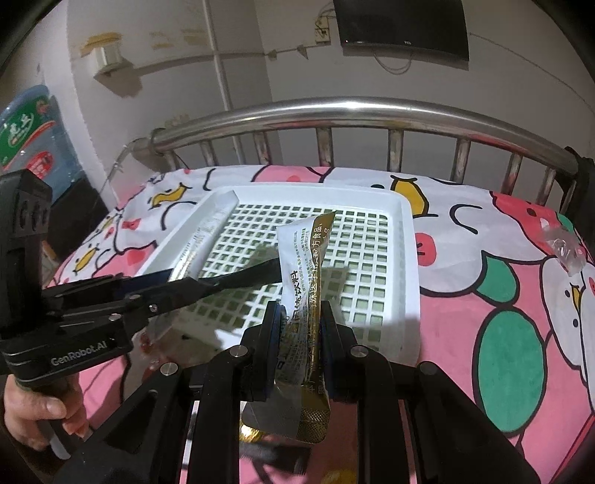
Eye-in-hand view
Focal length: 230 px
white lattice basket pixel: (409, 268)
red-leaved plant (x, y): Can't see any red-leaved plant
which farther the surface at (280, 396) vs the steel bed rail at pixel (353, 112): steel bed rail at pixel (353, 112)
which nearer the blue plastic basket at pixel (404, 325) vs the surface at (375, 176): Not visible
